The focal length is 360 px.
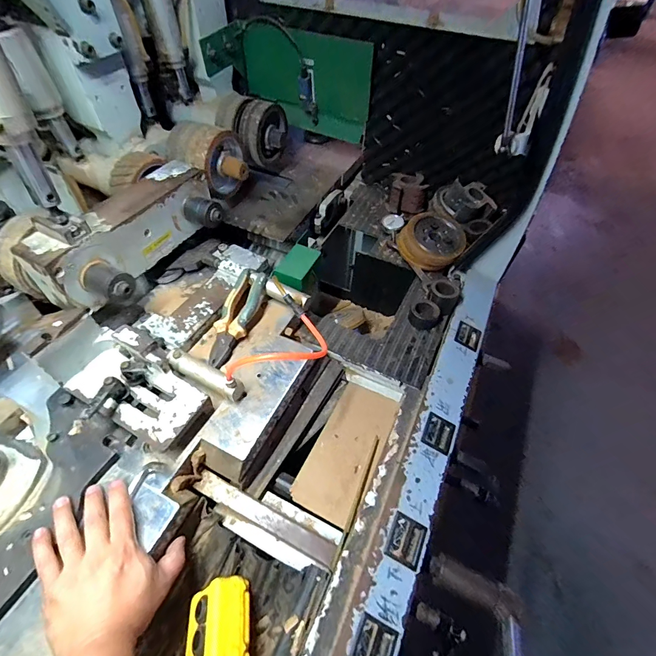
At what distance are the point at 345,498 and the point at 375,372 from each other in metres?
0.213

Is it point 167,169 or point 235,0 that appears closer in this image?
point 167,169

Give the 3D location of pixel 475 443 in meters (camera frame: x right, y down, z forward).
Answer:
(0.565, 0.440, 1.363)

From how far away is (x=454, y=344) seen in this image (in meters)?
0.671

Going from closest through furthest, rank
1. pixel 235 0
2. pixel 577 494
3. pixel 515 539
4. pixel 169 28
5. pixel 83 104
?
pixel 83 104
pixel 169 28
pixel 235 0
pixel 515 539
pixel 577 494

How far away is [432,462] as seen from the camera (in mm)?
544

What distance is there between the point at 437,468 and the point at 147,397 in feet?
1.437

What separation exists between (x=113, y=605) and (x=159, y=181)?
60.0 cm

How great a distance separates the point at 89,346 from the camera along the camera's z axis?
1.698 feet

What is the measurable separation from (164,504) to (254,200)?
677mm

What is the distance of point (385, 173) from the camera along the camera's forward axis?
3.166ft

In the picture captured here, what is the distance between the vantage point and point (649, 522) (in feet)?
4.622

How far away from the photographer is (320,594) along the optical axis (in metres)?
0.446

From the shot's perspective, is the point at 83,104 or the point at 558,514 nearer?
the point at 83,104

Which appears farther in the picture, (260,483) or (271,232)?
(271,232)

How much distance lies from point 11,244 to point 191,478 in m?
0.414

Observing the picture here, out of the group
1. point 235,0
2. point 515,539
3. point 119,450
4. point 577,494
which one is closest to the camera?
point 119,450

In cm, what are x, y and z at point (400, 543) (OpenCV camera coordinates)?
(9.7, 28.7, 47.5)

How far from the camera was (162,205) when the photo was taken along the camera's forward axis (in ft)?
2.000

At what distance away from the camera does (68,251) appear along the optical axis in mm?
496

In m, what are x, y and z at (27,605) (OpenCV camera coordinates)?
(-0.328, 0.302, 0.389)

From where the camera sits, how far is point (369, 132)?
90.9 centimetres

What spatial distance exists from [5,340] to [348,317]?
64.8cm
